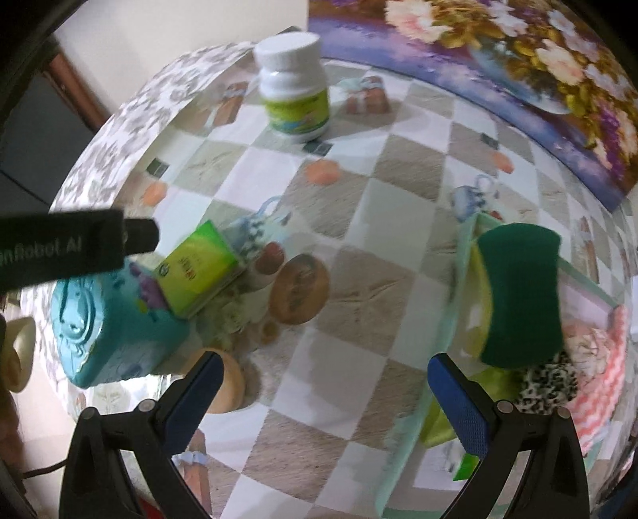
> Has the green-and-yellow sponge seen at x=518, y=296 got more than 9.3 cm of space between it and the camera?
Yes.
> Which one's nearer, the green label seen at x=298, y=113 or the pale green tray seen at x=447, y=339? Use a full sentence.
Of the green label seen at x=298, y=113 and the pale green tray seen at x=447, y=339, the camera is closer to the pale green tray.
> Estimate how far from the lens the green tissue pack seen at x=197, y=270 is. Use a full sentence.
Seen from the camera, the green tissue pack seen at x=197, y=270 lies at a depth of 16.0 cm.
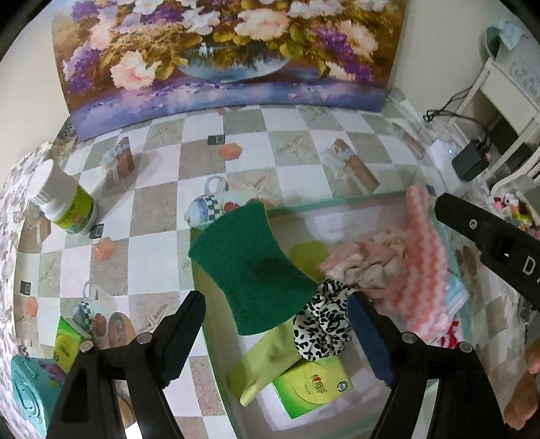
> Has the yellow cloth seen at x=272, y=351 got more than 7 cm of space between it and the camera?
Yes.
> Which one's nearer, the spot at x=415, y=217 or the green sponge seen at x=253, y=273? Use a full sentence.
Of the spot at x=415, y=217 and the green sponge seen at x=253, y=273, the camera is closer to the green sponge seen at x=253, y=273.
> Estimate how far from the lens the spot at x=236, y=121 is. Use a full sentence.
Seen from the camera, the spot at x=236, y=121 lies at a depth of 31.3 cm.
